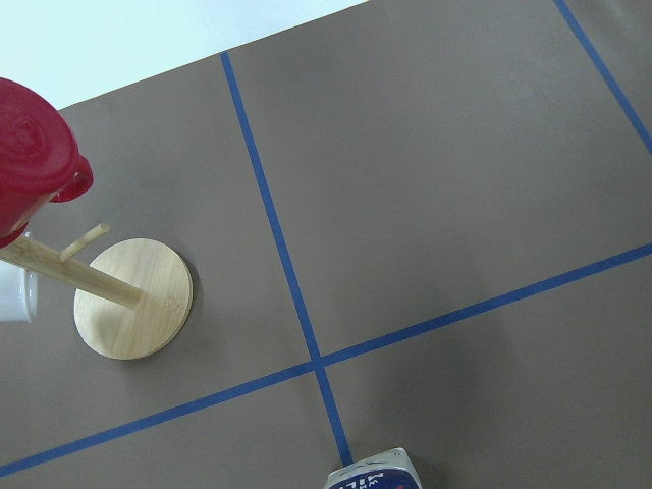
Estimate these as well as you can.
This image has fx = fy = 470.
lens-to-surface at column 22, row 338 distance	50 cm
foreground pick, the surface at column 574, row 110 vs the surface at column 162, row 54	the surface at column 574, row 110
the surface at column 491, row 300 range from camera	46 cm
sensor-to-surface at column 627, row 127 distance	50 cm
camera-to-surface at column 97, row 338 distance	48 cm
lens-to-surface at column 98, row 98 distance	59 cm
